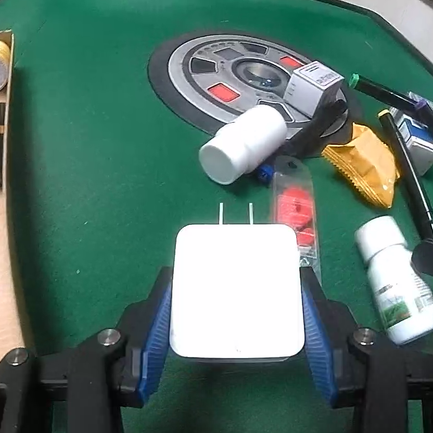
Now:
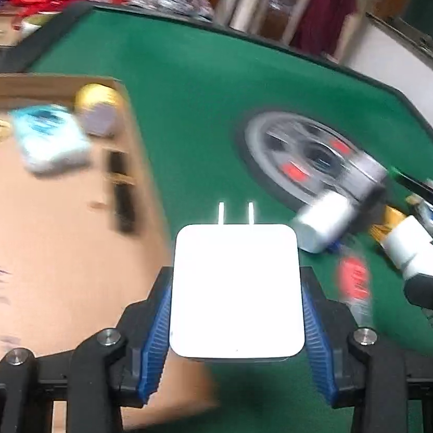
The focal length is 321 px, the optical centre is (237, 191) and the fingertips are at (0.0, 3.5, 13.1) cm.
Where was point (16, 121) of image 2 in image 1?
out of view
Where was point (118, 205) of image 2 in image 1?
out of view
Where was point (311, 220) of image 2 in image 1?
[221, 141]
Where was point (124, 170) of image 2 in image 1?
[0, 120]
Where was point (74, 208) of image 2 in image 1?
out of view
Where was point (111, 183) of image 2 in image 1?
out of view
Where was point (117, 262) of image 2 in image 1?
out of view
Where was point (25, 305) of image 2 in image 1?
out of view
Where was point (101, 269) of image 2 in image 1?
out of view
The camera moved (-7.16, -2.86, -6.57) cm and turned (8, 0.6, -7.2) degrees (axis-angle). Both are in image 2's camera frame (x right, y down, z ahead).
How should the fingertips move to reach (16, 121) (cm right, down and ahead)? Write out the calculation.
Match in image 1: out of view, so can't triangulate
Estimated depth ~ 22.5 cm
Right of the camera ~ -19.1 cm
Down from the camera ~ -6.0 cm
From the fingertips = (right, down, depth) - fingertips = (-19.1, -6.0, 22.5) - (0.0, 3.5, 13.1) = (-19.1, -9.5, 9.4) cm
Is that point where the fingertips would close? no
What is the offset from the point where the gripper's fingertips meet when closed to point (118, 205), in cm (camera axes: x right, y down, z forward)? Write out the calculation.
Match in image 1: out of view, so can't triangulate
Estimated depth ~ 22.1 cm
Right of the camera ~ -8.6 cm
Down from the camera ~ 1.0 cm
From the fingertips = (right, down, depth) - fingertips = (-8.6, 1.0, 22.1) - (0.0, 3.5, 13.1) = (-8.6, -2.5, 9.0) cm
Is that point where the fingertips would close? no
